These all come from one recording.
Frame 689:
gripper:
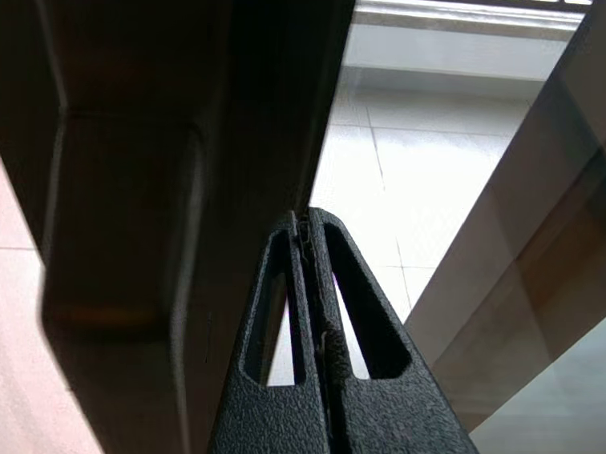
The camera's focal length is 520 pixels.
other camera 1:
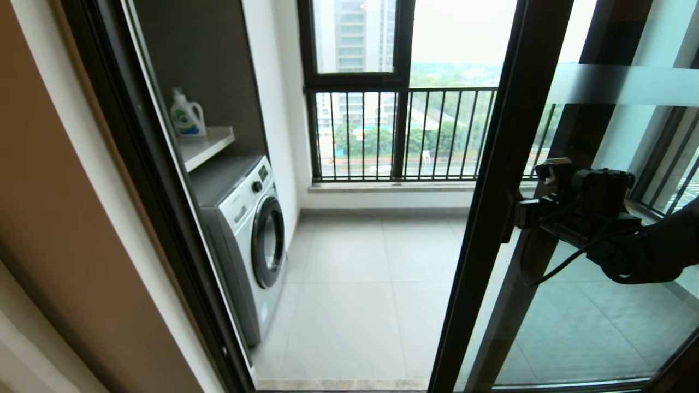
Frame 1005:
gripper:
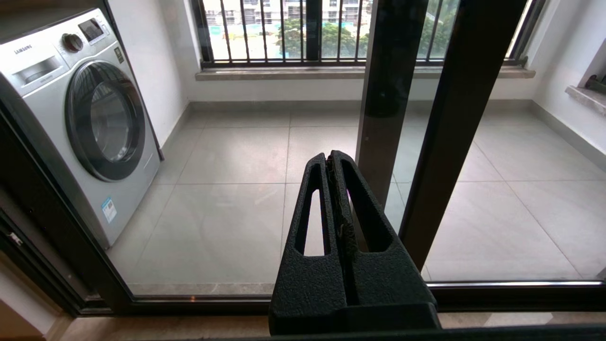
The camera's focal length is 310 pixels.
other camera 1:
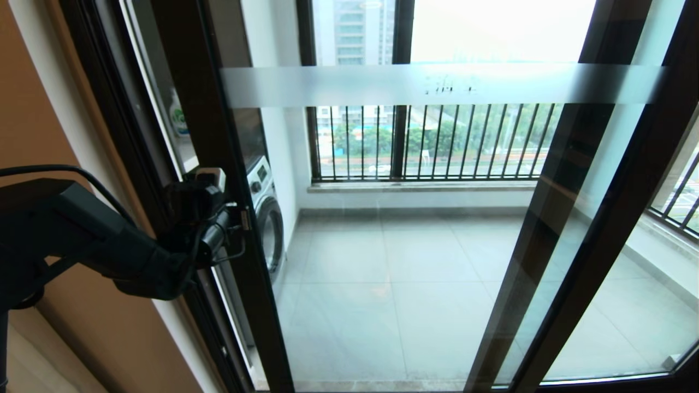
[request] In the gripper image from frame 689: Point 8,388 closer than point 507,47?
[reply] Yes.
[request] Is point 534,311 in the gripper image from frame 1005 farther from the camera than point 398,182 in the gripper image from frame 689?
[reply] No.
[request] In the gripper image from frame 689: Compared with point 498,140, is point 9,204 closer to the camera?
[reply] Yes.
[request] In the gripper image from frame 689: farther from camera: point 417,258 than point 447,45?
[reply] No.
